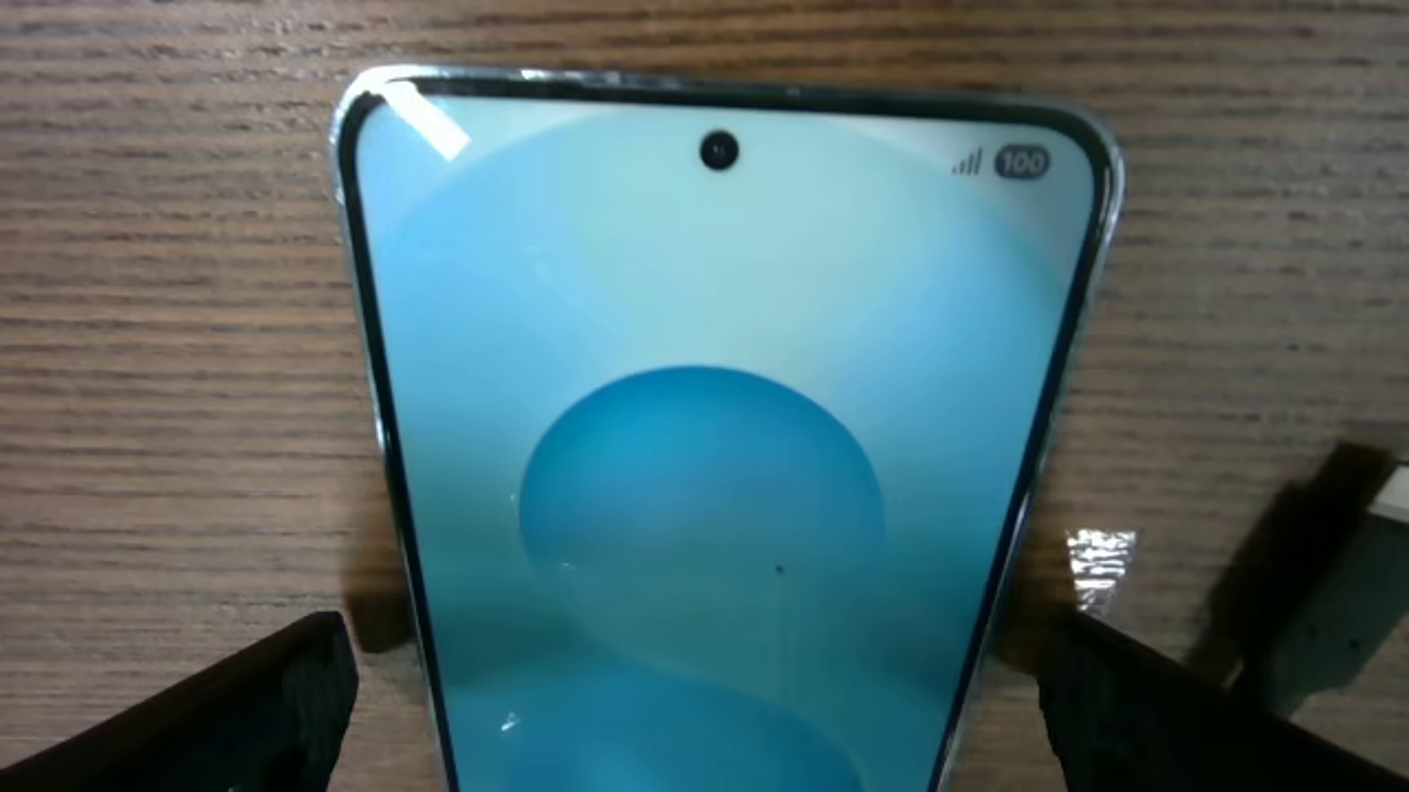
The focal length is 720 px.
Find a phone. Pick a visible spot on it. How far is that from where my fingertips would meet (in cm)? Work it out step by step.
Where the fingertips would meet: pixel (698, 650), depth ≈ 9.5 cm
Phone: pixel (721, 289), depth ≈ 7.2 cm
Forward = object depth − fingertip depth = 7.2 − 9.5 = -2.3 cm
Right of the fingertips ≈ 0.2 cm
Down from the fingertips ≈ -4.5 cm
Total distance = √(forward² + right² + down²) = √((-2.3)² + 0.2² + (-4.5)²) = 5.1 cm
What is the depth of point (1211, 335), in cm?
7.9
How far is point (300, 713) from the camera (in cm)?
8.2
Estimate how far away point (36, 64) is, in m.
0.070
